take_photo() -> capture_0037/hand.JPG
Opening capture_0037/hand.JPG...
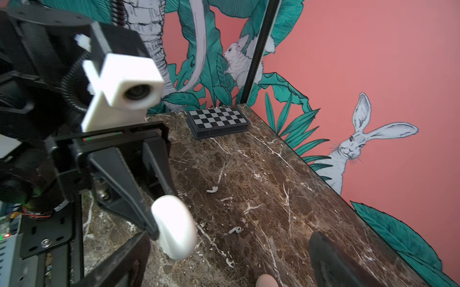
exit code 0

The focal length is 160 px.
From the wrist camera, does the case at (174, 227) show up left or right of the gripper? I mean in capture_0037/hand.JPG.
left

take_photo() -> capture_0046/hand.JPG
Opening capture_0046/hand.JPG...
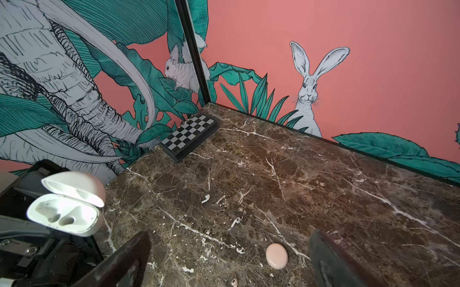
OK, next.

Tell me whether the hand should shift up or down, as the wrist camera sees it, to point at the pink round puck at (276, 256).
down

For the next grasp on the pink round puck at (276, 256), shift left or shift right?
right

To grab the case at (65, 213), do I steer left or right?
left

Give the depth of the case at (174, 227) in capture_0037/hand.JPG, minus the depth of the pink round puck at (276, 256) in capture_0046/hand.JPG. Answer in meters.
-0.251 m

